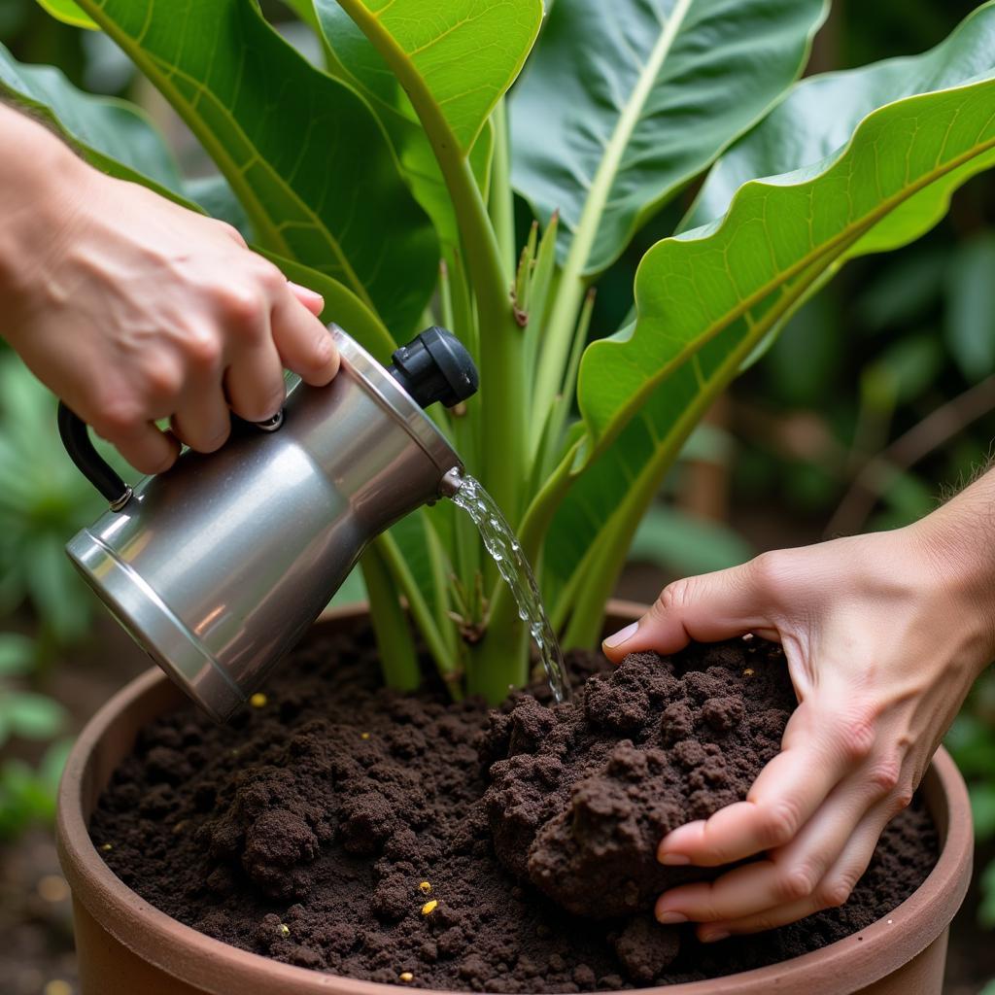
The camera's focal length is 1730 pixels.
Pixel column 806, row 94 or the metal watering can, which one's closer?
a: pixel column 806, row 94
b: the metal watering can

b

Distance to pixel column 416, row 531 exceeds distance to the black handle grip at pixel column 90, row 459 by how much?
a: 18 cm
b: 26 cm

b

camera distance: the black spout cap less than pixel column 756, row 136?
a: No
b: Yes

b

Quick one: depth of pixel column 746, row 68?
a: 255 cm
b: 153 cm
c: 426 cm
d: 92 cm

d

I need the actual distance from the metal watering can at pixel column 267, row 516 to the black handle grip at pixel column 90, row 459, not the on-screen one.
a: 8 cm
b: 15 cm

a

